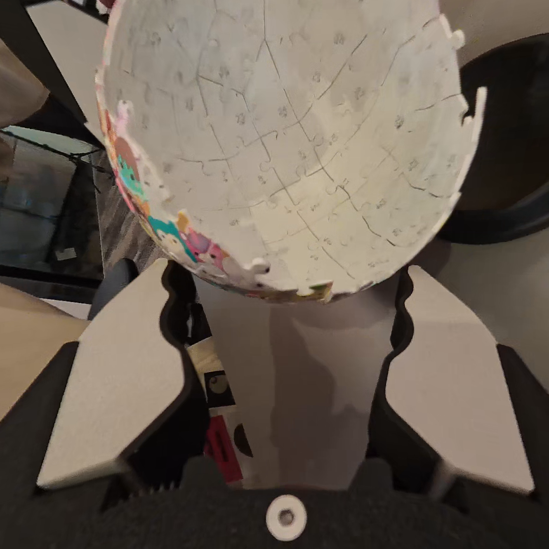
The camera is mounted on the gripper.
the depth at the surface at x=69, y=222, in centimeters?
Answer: 413.8cm
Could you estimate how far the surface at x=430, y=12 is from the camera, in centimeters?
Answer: 11.1cm
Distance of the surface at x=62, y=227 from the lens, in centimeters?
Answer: 412.0cm
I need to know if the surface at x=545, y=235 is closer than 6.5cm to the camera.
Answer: no
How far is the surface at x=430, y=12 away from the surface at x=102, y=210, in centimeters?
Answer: 406.5cm
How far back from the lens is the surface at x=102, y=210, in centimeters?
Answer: 367.9cm
